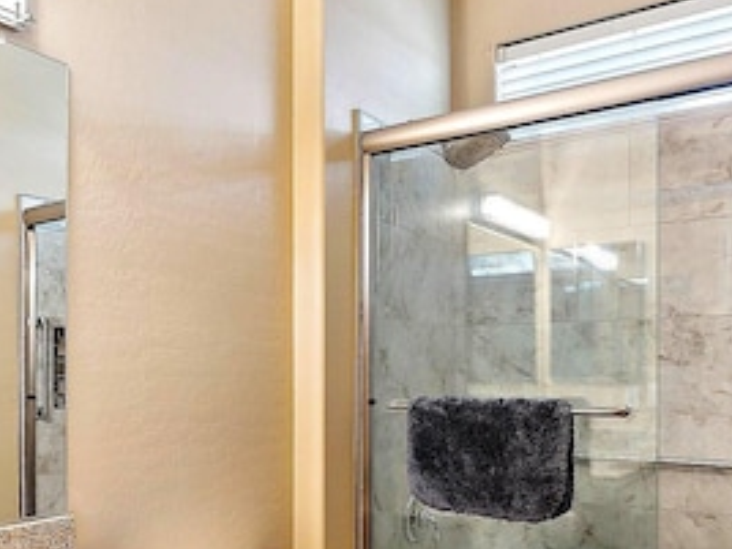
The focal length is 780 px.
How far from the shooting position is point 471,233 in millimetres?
2520

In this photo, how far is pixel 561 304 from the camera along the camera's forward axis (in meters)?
2.47

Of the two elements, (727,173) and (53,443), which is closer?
(53,443)

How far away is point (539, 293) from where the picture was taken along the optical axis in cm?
249

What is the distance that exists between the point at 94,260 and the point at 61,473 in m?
0.43

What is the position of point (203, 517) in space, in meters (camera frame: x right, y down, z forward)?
(-0.39, 0.57, 1.74)

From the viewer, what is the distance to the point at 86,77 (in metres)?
1.53

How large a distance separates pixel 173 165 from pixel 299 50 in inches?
25.9

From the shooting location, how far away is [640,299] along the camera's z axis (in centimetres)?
246

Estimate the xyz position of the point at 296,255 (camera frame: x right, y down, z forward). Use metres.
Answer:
(-0.21, -0.05, 2.19)

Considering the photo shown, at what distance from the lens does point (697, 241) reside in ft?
8.42

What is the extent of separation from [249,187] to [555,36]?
142cm

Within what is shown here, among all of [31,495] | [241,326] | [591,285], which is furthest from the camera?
[591,285]

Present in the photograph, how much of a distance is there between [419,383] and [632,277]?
69 cm

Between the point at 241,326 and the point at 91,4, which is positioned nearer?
the point at 91,4

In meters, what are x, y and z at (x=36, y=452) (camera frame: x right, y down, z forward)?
(-0.61, 0.32, 1.32)

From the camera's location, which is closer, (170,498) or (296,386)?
(170,498)

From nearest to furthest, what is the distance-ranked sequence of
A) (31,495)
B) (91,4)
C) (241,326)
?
1. (31,495)
2. (91,4)
3. (241,326)

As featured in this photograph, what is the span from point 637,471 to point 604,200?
0.81 m

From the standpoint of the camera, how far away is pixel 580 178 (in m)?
2.48

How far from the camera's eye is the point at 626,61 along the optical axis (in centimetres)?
284

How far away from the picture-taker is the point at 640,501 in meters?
2.42

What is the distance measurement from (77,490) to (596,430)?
5.22 feet
